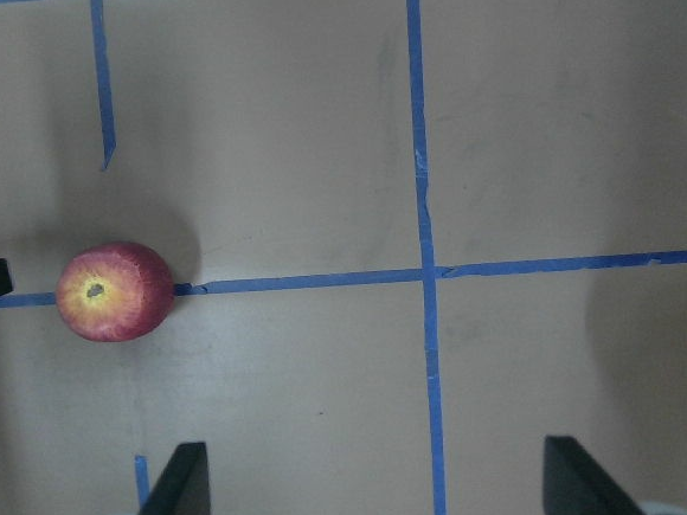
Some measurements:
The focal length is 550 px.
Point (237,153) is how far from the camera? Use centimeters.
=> It's 43.0 cm away.
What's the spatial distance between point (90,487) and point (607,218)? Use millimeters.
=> About 476 mm, straight-line.
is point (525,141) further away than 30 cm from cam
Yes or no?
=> yes
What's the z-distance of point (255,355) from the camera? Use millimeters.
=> I'd say 447 mm.
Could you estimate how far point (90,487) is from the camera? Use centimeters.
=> The camera is 46.0 cm from point (90,487).
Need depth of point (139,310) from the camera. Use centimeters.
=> Point (139,310) sits about 38.8 cm away.
